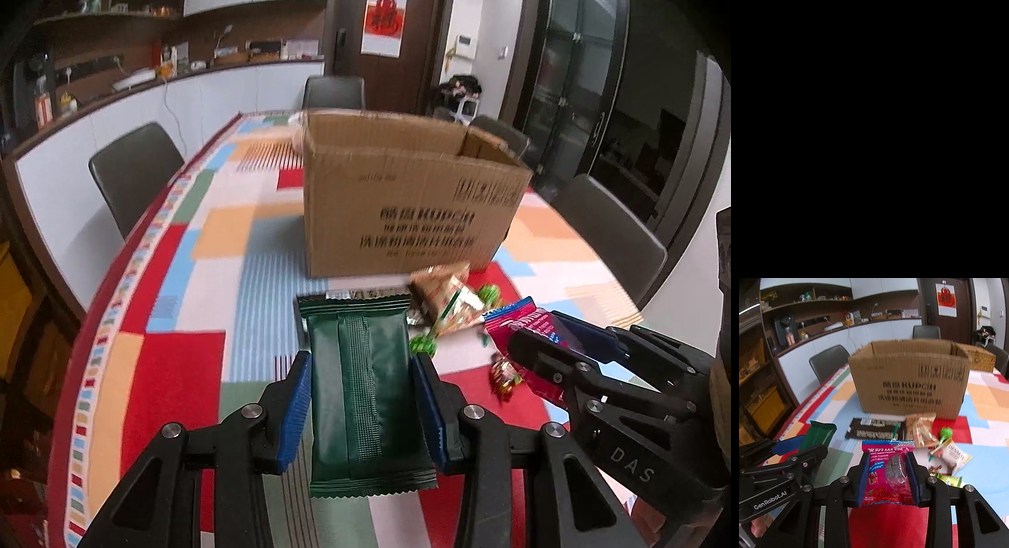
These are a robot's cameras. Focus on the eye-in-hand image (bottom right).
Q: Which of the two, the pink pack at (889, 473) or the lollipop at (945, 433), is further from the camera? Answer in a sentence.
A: My answer is the lollipop.
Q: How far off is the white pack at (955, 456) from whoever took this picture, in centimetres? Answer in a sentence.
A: It's about 16.2 centimetres away.
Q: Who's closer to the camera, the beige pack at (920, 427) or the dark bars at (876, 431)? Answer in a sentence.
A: Pretty sure it's the beige pack.
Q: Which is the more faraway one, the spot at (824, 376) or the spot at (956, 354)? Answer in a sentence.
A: The spot at (824, 376) is farther.
